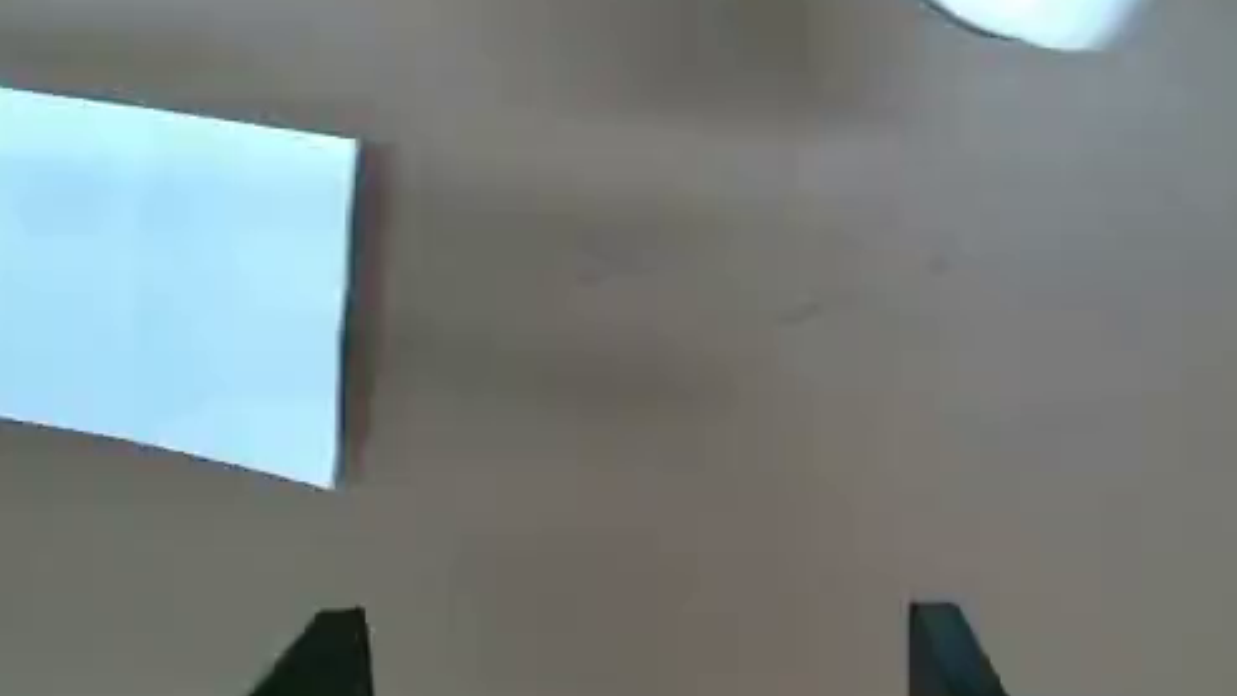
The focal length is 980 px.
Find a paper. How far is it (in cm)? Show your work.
Location: (134, 268)
Edge pixels: (107, 435), (153, 113)
Size in the image = sqrt((153 - 107)^2 + (435 - 113)^2) = 325 px
True size: about 20.7 cm
Depth = focal length * true size / size in the image = 980 * 20.7 / 325 = 62.4 cm
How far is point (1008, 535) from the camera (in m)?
0.54
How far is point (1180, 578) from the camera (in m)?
0.53
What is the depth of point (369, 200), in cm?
57.4
